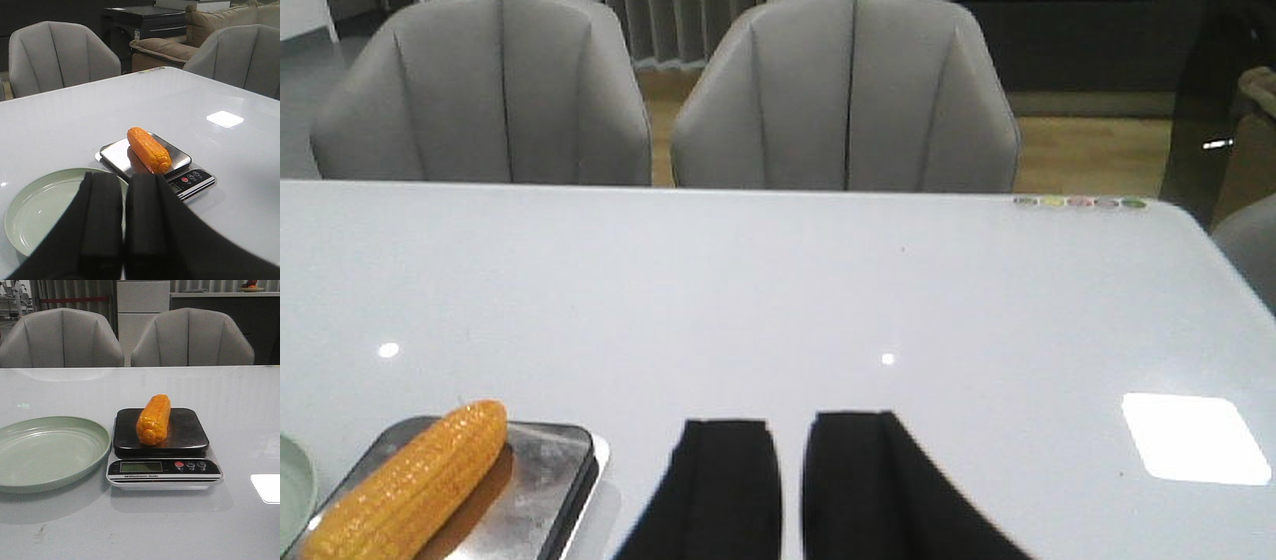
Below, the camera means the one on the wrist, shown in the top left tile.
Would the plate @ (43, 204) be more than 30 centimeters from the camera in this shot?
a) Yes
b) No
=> a
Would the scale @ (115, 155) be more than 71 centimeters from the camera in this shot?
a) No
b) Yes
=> a
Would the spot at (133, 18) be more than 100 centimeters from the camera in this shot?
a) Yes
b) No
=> a
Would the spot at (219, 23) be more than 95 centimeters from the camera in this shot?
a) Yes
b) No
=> a
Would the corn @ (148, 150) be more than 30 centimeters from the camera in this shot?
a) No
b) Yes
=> b
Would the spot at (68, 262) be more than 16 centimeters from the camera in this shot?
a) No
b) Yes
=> a
